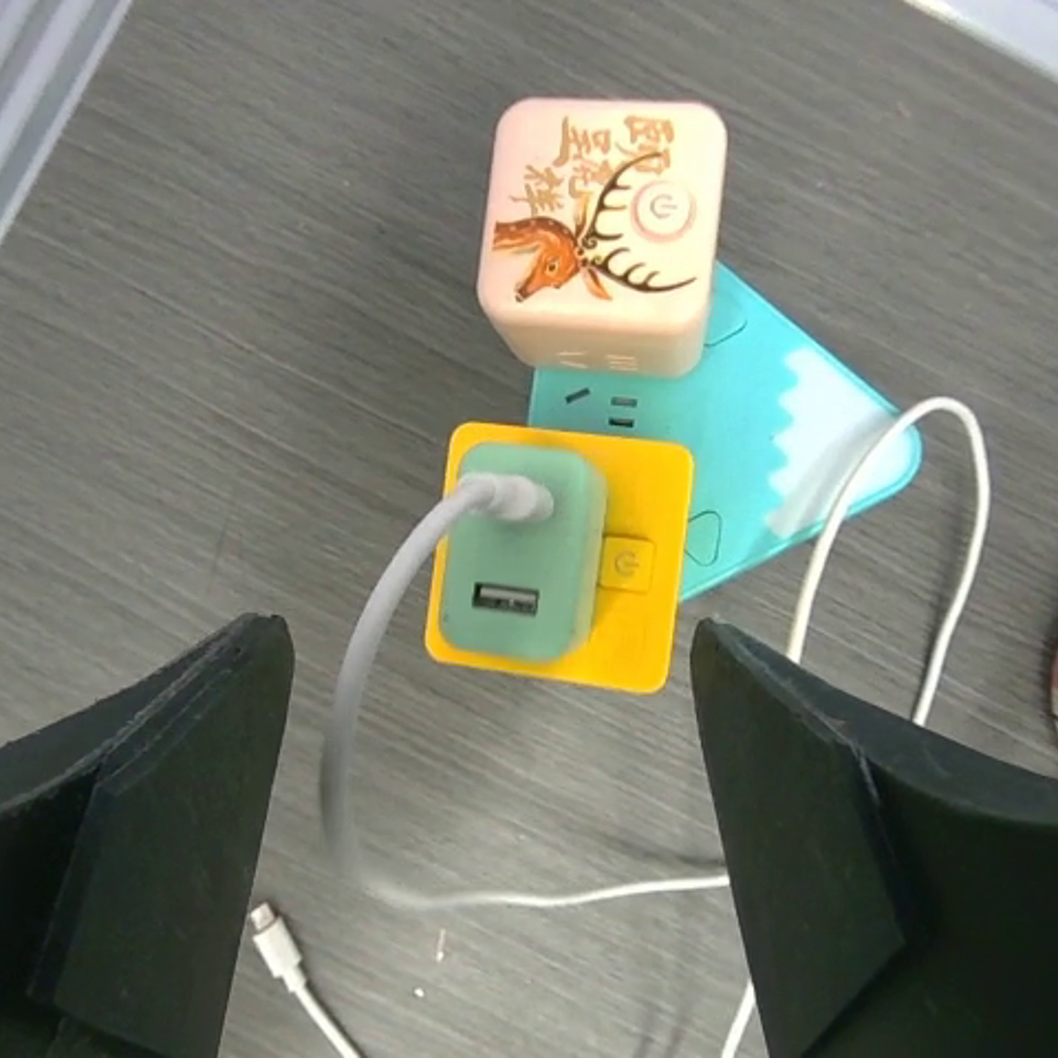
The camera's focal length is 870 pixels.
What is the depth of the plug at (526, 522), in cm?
18.7
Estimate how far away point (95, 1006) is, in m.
0.080
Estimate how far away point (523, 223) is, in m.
0.208
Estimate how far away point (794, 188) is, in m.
0.299
